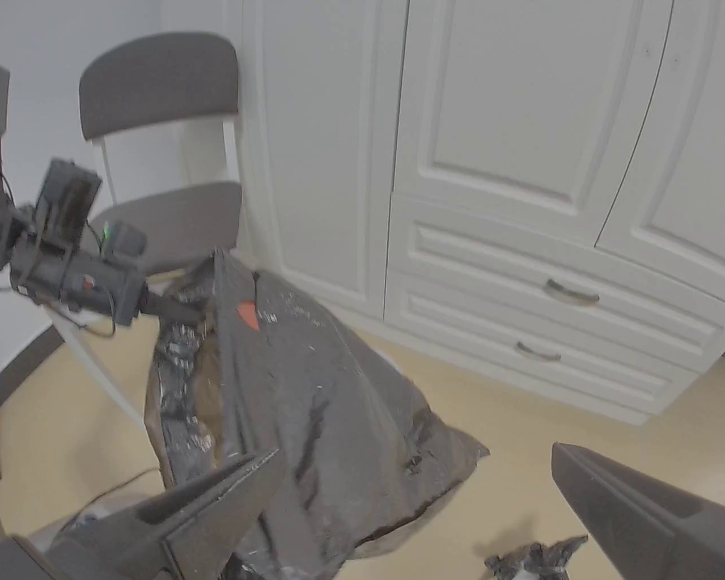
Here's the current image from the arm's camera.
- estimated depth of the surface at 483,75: 374 millimetres
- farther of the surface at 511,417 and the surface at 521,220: The surface at 511,417
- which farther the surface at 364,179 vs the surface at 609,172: The surface at 364,179
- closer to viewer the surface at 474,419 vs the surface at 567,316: The surface at 567,316
